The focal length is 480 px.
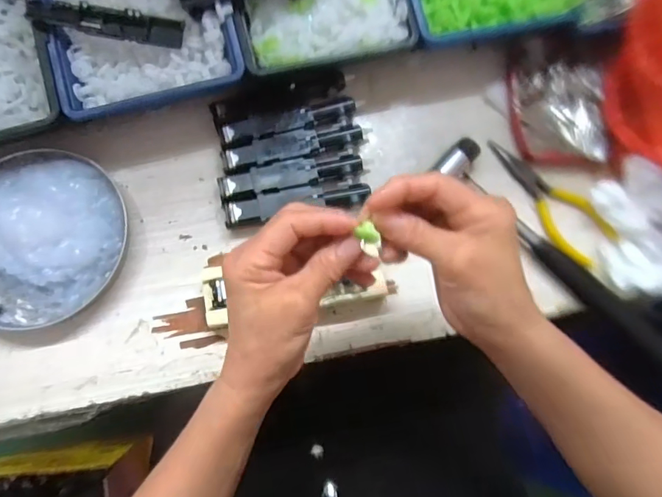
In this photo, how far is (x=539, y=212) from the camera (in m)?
0.422

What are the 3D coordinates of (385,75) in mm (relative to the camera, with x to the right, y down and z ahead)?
(50, -164, 451)

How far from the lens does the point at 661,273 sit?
398 mm

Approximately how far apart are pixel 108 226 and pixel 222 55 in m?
0.167

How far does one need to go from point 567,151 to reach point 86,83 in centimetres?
41.3

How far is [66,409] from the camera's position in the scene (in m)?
0.352

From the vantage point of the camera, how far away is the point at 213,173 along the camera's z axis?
0.404 metres

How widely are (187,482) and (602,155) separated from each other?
1.361 feet

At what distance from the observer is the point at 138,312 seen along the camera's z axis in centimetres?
37.5

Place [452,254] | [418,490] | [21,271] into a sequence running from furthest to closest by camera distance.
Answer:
[418,490] → [21,271] → [452,254]

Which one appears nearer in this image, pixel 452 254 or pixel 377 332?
pixel 452 254

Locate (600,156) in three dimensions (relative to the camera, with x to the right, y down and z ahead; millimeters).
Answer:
(233, -81, 436)

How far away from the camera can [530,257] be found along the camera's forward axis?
41.0cm

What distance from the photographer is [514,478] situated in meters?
0.448

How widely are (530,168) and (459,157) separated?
0.069m

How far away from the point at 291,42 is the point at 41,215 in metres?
0.245

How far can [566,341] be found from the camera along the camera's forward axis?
29.2 cm

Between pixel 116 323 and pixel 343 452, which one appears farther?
pixel 343 452

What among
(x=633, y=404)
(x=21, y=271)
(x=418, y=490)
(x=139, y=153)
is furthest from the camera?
(x=418, y=490)

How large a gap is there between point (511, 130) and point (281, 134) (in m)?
0.205

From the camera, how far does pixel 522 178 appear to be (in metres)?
0.424

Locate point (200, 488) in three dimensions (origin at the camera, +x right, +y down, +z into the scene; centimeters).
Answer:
(-7.3, 13.3, 26.8)
